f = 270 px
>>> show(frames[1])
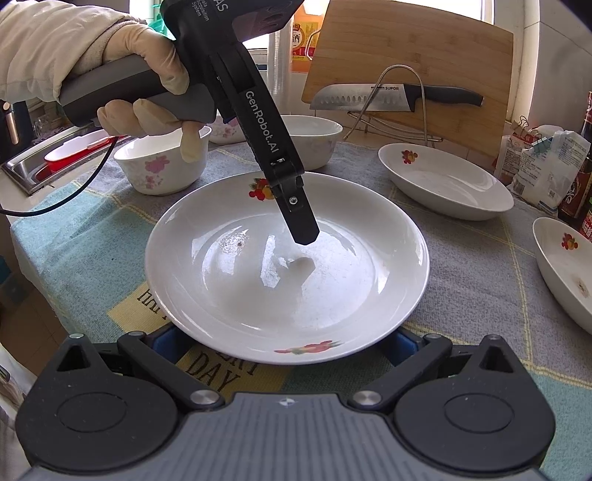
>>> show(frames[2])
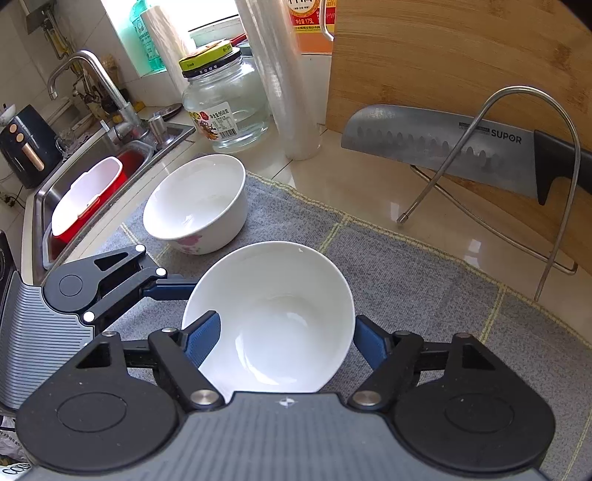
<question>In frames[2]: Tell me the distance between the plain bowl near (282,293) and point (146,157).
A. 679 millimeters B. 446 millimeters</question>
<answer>B</answer>
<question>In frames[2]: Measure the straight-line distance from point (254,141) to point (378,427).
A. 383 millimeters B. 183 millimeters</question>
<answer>A</answer>
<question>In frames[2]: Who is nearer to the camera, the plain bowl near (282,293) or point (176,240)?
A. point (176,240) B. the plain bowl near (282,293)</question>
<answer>B</answer>
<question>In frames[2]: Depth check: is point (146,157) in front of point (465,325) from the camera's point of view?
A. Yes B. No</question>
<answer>B</answer>
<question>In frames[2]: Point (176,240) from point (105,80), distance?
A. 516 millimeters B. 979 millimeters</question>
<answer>A</answer>
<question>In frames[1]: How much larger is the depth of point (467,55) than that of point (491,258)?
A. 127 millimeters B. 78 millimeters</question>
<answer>B</answer>
